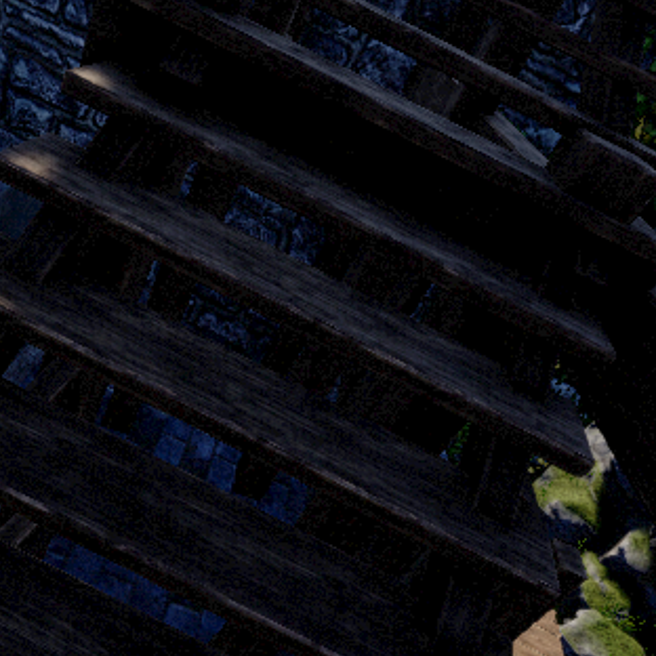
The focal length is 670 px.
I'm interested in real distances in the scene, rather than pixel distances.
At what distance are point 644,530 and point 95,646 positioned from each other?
71.4 ft

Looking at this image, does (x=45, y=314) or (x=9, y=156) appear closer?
(x=45, y=314)

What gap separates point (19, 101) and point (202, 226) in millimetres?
6806

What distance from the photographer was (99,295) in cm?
182

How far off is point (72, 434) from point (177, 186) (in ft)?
4.55

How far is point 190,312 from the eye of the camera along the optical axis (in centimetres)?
840

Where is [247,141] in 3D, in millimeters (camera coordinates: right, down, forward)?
(-275, -564, 2219)

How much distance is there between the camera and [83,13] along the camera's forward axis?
284 inches

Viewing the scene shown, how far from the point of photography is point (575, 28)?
22.7 feet

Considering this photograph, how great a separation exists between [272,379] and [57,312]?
0.61 metres

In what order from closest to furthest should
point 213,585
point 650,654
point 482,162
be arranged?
point 213,585, point 482,162, point 650,654

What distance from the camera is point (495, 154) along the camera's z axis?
2.34 meters

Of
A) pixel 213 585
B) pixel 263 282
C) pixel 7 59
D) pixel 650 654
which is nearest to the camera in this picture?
pixel 213 585

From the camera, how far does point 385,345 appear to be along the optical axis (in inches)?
74.8

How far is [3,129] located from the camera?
7.75 m

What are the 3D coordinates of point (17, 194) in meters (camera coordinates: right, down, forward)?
(-2.29, -0.96, 4.83)

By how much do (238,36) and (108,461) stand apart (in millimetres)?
1301

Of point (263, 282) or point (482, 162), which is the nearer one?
point (263, 282)

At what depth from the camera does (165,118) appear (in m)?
2.03

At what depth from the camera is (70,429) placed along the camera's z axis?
1601 millimetres

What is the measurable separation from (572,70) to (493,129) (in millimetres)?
3074

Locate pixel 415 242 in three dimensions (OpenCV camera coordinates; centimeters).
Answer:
(24, -23, 215)
